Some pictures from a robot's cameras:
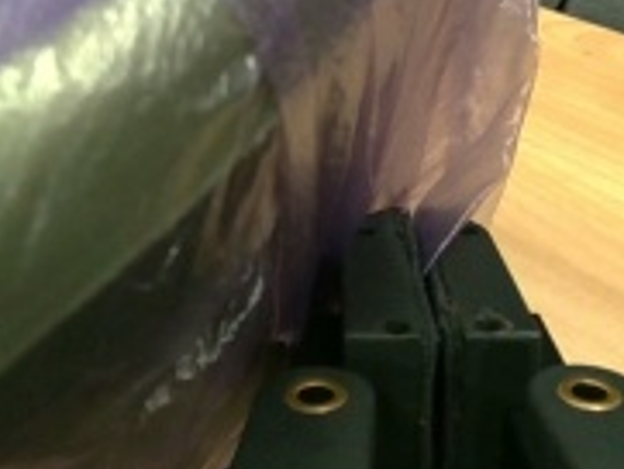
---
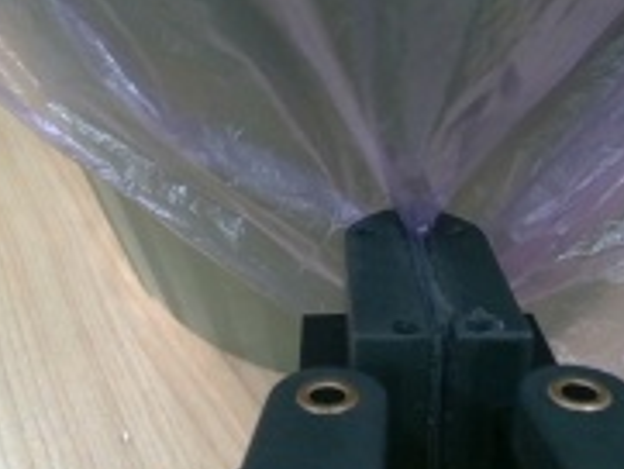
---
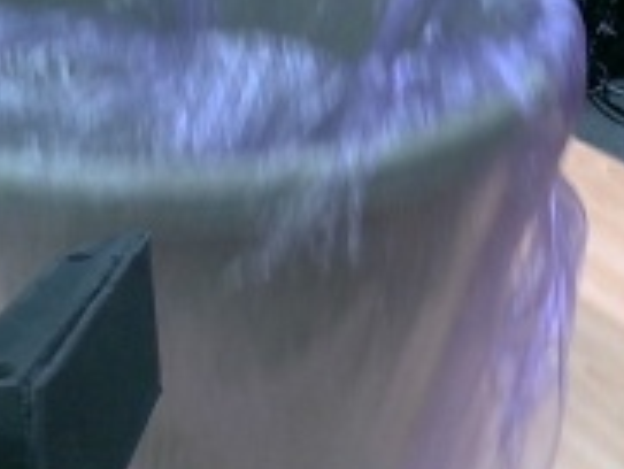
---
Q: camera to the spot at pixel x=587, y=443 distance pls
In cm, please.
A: roughly 33.2 centimeters
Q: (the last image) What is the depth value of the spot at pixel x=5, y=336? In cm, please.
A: roughly 7.5 centimeters
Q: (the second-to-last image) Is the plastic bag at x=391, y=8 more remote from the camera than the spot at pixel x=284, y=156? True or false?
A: false
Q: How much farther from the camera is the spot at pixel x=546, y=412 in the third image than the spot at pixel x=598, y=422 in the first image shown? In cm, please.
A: 27.9 centimeters
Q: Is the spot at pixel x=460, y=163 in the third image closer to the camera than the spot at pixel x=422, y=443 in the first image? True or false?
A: false
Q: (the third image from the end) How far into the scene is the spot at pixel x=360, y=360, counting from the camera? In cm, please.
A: roughly 7.6 centimeters
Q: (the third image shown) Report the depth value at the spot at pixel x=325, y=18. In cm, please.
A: roughly 27.0 centimeters
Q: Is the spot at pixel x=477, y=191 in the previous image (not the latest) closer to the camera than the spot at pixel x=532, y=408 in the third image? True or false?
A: true
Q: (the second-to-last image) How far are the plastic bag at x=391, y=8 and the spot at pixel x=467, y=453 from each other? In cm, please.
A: roughly 4.9 centimeters
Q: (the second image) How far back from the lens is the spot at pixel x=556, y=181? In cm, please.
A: roughly 11.1 centimeters
